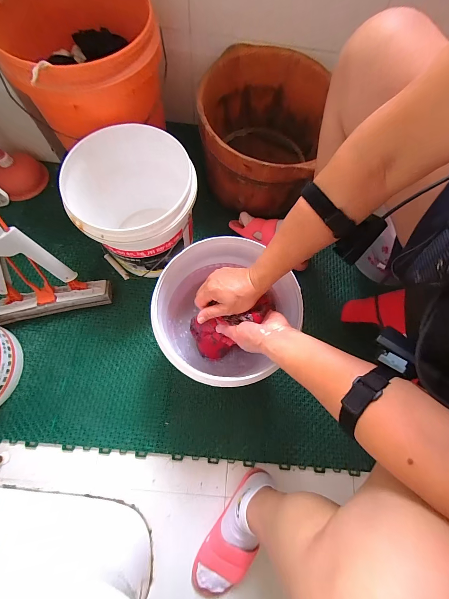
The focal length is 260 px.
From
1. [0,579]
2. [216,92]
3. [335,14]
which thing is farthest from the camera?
[335,14]

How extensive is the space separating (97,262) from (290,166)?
0.556m

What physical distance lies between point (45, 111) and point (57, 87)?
0.074 metres

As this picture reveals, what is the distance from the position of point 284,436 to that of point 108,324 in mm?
517

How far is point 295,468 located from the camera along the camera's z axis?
0.611m

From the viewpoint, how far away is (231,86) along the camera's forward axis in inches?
26.40

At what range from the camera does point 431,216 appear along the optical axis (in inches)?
14.99

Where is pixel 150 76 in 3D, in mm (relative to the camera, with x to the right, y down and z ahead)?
(-150, -454, 538)

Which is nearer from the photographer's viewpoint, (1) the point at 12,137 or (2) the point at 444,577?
(2) the point at 444,577

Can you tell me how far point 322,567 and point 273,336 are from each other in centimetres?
23.4

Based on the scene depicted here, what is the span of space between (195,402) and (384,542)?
0.479 meters

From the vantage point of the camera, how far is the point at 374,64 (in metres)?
0.343

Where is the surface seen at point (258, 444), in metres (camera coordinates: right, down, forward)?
(0.081, 0.342, 0.623)

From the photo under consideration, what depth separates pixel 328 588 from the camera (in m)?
0.204

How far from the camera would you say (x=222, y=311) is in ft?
1.410

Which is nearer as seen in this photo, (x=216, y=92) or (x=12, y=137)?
(x=216, y=92)

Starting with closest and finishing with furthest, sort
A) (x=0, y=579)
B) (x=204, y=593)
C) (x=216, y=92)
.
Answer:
(x=0, y=579)
(x=204, y=593)
(x=216, y=92)

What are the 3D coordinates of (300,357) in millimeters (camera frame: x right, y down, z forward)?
(100, 76, 348)

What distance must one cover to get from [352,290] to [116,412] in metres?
0.686

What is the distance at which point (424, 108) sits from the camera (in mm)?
213

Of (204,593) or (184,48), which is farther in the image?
(184,48)

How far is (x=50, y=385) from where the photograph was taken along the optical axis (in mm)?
639

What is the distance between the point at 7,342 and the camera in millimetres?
608
